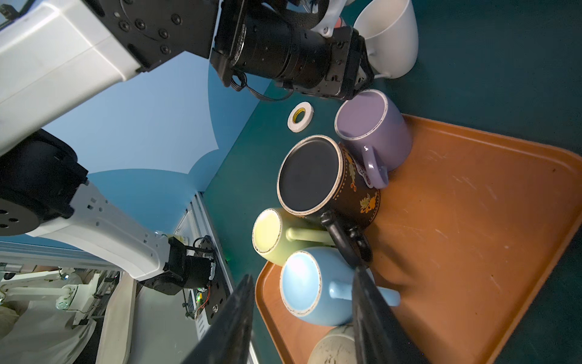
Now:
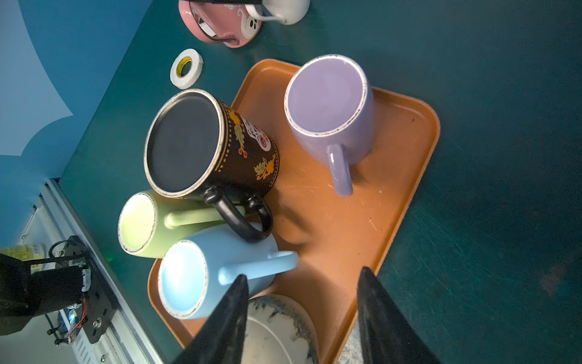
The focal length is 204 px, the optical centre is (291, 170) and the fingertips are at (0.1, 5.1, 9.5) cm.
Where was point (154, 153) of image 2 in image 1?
[285, 180]
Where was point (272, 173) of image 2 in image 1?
[373, 209]
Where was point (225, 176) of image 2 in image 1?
[336, 205]
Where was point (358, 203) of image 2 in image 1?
[475, 256]
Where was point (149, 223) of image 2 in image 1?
[276, 232]
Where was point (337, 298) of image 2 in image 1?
[446, 358]
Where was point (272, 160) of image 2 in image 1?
[374, 196]
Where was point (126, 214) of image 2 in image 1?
[259, 222]
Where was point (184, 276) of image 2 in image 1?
[302, 279]
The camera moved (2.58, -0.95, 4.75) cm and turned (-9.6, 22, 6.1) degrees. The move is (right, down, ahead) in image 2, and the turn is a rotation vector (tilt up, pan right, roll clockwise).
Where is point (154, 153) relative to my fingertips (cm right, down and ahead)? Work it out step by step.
Match in image 1: (285, 180)
Lens distortion: small
Corrected for the turn = (285, 180) rotated by (9.6, -22, -6.1) degrees = (201, 150)
Parallax in x = 201 - 154 = 47 px
Pixels from centre = 201 - 291 = -90 px
Depth = (focal length * move right - pixels from centre * move ahead) / parallax = (204 * 2.58 - (-90) * 4.75) / 47 = (526.32 - (-427.5)) / 47 = 953.82 / 47 = 20.3 cm
Right of the camera = (x - centre x) * depth / focal length = (154 - 291) * 20.3 / 204 = -13.6 cm
Down from the camera = (y - centre y) * depth / focal length = (153 - 170) * 20.3 / 204 = -1.7 cm
From the fingertips = (right, down, depth) - fingertips = (-13.6, -1.7, 20.3) - (0.1, 5.1, 9.5) = (-13.7, -6.8, 10.8) cm
Between the fingers? no
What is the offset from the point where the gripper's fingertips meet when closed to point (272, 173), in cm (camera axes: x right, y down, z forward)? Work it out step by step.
Match in image 1: (373, 209)
Lens distortion: small
Corrected for the turn = (373, 209) rotated by (9.6, -22, -6.1) degrees = (292, 168)
Parallax in x = 292 - 272 = 20 px
Pixels from centre = 292 - 291 = 1 px
Depth = (focal length * move right - pixels from centre * move ahead) / parallax = (204 * 2.58 - 1 * 4.75) / 20 = (526.32 - 4.75) / 20 = 521.57 / 20 = 26.1 cm
Right of the camera = (x - centre x) * depth / focal length = (272 - 291) * 26.1 / 204 = -2.4 cm
Down from the camera = (y - centre y) * depth / focal length = (173 - 170) * 26.1 / 204 = 0.4 cm
From the fingertips = (right, down, depth) - fingertips = (-2.4, 0.4, 26.1) - (0.1, 5.1, 9.5) = (-2.5, -4.7, 16.6) cm
Between the fingers? no
